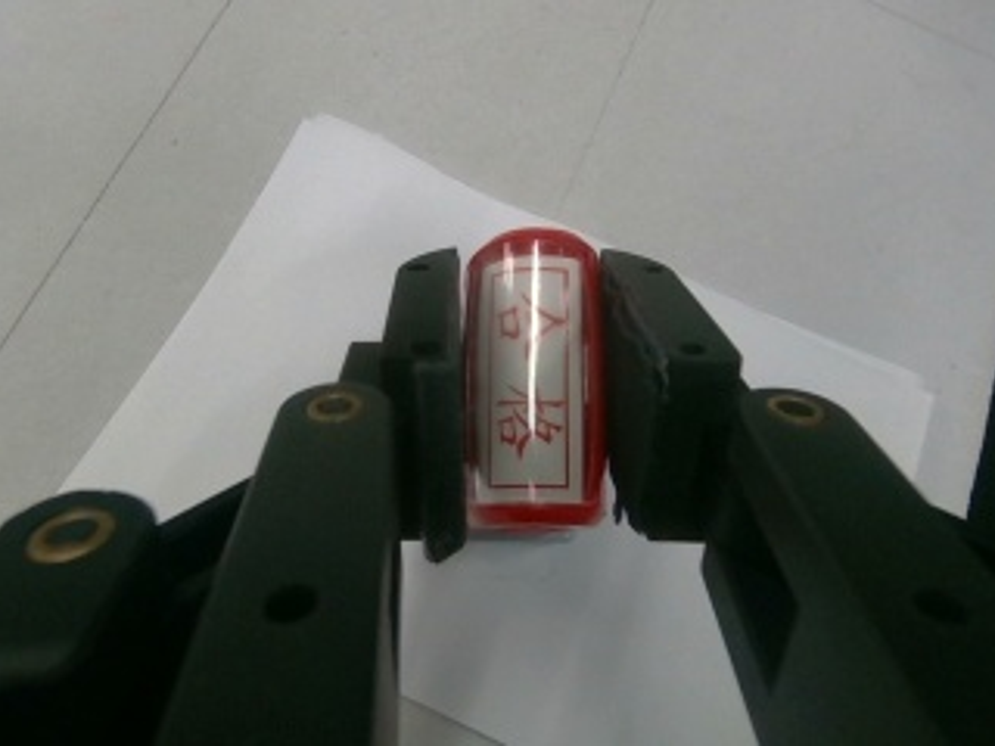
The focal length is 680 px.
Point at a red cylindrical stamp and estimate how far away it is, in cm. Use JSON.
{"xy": [533, 278], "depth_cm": 10.6}
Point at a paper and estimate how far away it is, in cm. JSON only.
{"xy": [567, 644], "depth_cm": 12.9}
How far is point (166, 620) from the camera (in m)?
0.066
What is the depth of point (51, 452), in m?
0.132
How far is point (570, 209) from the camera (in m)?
0.154
